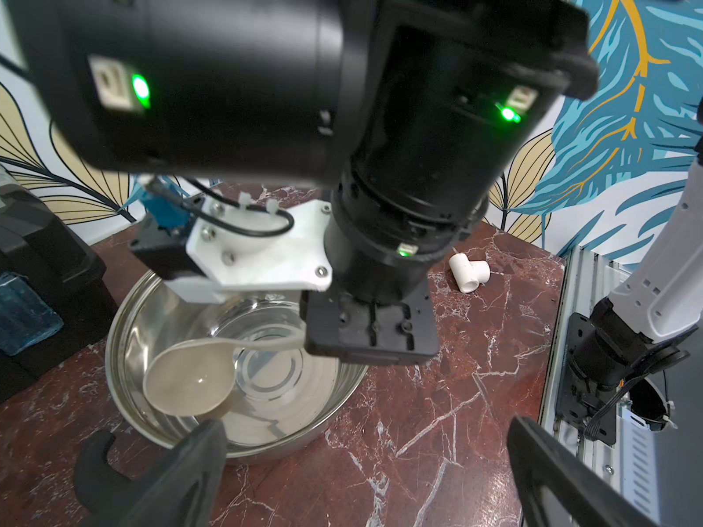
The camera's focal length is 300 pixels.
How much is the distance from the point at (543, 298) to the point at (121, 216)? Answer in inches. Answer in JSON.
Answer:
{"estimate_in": 31}
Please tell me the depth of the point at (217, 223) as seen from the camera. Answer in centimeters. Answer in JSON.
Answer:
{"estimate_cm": 13}
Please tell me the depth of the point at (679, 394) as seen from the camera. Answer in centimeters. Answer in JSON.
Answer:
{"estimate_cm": 42}
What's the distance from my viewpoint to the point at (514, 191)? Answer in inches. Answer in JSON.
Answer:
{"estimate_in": 26}
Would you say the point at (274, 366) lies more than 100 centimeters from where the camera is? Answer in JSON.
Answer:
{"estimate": false}
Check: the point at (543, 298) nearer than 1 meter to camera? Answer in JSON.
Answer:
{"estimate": true}
